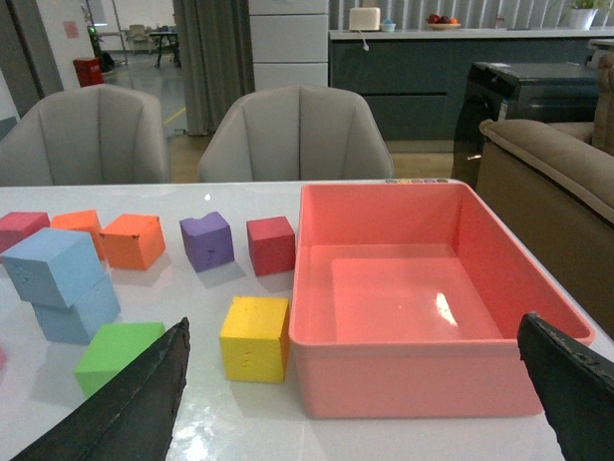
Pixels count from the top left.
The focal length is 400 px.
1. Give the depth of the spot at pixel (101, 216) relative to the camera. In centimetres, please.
About 76.0 centimeters.
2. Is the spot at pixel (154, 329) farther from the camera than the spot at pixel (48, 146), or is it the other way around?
The spot at pixel (48, 146).
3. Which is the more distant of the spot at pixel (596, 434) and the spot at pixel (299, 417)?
The spot at pixel (299, 417).
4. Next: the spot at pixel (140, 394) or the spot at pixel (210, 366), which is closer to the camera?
The spot at pixel (140, 394).
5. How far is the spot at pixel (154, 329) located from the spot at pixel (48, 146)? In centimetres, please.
About 89.5 centimeters.
